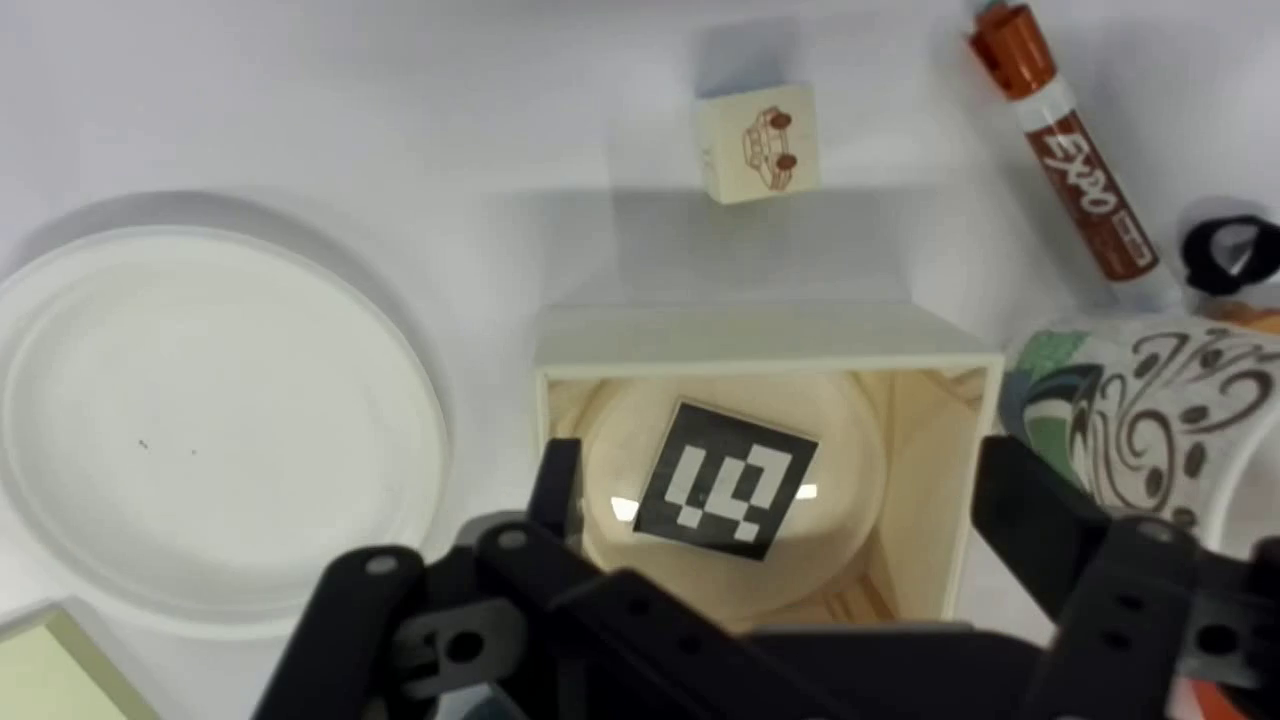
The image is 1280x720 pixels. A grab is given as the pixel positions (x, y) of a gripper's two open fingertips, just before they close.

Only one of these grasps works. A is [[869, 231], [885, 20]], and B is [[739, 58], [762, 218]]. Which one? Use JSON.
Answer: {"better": "B", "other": "misses"}

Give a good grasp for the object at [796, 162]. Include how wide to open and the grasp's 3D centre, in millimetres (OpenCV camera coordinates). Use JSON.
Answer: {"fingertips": [[664, 156], [837, 125]], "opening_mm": 55, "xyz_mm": [33, -70, 228]}

